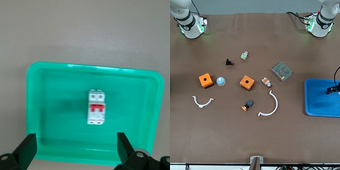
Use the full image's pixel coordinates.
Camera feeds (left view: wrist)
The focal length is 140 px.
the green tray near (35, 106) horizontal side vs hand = Left.
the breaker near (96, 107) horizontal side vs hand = Right.
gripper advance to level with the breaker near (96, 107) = 13.8 cm.
